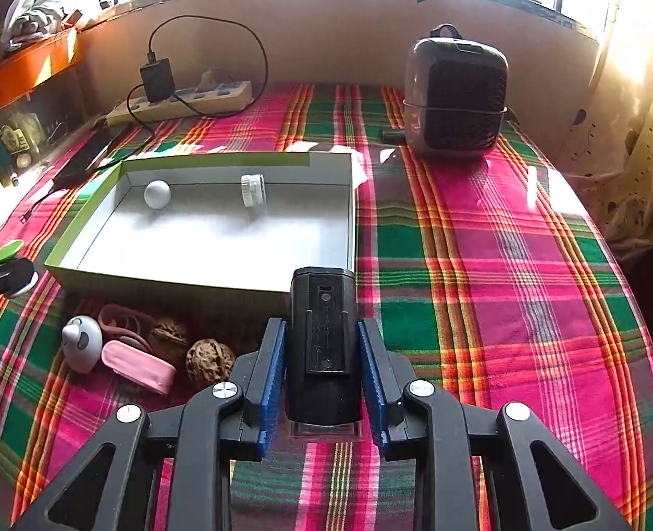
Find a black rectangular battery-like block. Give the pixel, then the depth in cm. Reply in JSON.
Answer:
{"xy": [323, 341], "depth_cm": 10.9}

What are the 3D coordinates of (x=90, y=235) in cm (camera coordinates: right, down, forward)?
(-22.0, -2.5, 23.9)

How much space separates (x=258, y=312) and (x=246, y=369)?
101 mm

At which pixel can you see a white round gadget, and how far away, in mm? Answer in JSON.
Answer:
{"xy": [81, 341], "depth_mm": 162}

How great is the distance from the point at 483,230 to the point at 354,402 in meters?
0.214

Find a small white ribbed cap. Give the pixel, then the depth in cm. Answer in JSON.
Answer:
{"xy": [251, 190], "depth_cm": 25.1}

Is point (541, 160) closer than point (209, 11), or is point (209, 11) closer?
point (541, 160)

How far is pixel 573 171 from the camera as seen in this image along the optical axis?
52.2 centimetres

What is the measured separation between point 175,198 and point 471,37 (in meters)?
0.521

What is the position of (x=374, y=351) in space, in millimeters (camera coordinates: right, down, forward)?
(15, 27, 97)

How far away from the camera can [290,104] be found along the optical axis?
0.434 m

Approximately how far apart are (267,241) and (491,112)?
0.264 meters

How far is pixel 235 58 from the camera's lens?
0.460 m

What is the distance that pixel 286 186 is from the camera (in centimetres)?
28.7

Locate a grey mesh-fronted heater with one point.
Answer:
(456, 104)

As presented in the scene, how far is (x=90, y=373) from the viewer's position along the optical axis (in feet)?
0.553

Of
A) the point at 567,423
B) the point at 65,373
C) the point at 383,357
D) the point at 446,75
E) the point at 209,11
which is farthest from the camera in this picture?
the point at 209,11

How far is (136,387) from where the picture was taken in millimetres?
167

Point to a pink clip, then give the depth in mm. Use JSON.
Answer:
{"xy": [138, 366], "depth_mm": 155}

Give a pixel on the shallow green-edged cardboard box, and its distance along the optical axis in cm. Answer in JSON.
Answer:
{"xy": [75, 241], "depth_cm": 21.9}

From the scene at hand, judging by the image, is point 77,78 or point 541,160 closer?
point 541,160

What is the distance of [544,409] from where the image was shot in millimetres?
154

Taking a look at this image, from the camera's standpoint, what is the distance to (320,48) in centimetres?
44.9
